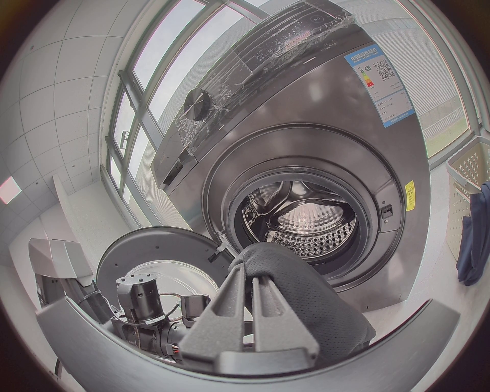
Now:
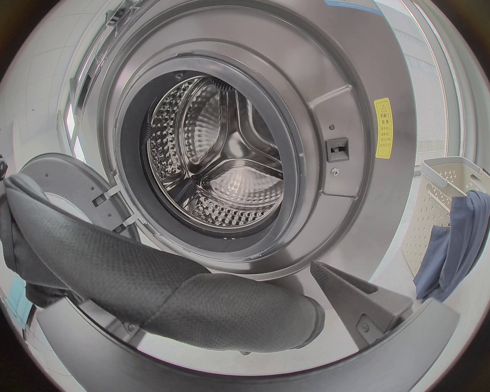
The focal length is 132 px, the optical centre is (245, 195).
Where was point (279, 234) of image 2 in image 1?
[358, 258]
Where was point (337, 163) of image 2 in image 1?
[387, 218]
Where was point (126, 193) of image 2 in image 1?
[231, 246]
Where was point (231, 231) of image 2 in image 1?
[319, 258]
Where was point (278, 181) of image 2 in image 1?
[336, 208]
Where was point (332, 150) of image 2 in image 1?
[384, 212]
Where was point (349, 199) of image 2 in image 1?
[394, 231]
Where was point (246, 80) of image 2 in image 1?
[342, 188]
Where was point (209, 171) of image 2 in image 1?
[277, 210]
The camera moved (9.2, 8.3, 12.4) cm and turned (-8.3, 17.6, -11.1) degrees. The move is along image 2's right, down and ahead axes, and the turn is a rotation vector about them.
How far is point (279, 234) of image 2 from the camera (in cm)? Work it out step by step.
Match in image 1: (358, 258)
Lens distortion: too large to triangulate
Depth by eye ≈ 16.7 cm
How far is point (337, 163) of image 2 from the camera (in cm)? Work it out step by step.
Match in image 1: (387, 218)
Lens distortion: too large to triangulate
Depth by eye ≈ 10.9 cm
